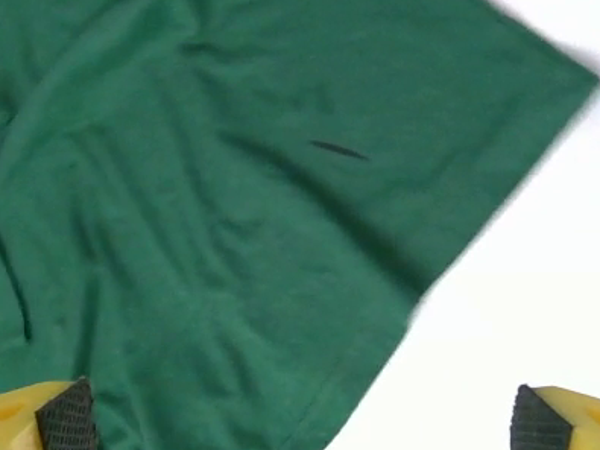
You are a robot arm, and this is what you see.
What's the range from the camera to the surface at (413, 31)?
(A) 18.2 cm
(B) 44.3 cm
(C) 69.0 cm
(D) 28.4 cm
(D)
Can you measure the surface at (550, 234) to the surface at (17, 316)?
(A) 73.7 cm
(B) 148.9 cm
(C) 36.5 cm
(C)
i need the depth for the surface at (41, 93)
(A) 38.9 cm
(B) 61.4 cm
(A)
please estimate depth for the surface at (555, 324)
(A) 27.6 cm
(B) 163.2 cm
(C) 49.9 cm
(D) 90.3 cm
(A)
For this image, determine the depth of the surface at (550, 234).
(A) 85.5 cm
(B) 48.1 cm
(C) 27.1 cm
(C)
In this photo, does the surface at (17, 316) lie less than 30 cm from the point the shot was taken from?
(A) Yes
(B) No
(B)
